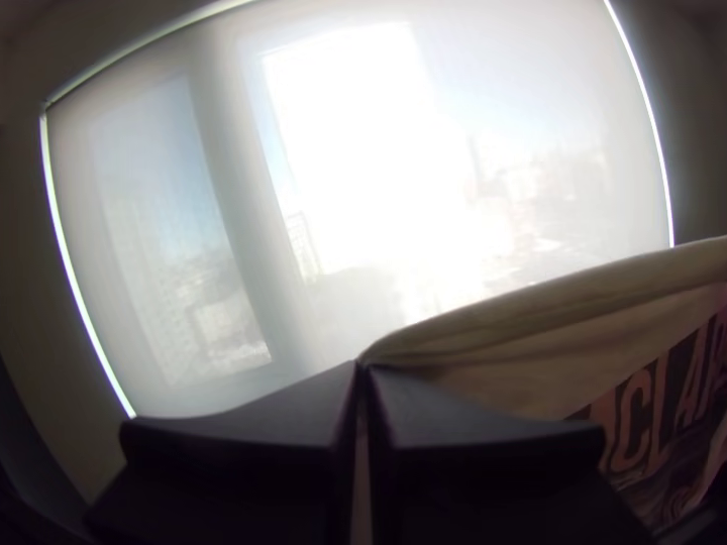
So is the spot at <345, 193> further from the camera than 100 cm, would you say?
no
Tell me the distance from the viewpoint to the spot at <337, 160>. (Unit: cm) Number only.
65.8
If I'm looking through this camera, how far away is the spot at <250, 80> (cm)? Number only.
59.2
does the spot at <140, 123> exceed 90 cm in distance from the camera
no
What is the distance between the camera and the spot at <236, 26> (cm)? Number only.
54.9
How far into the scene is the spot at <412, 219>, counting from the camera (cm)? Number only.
70.4
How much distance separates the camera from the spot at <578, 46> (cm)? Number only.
58.7
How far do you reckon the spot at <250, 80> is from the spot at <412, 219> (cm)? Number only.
43.9
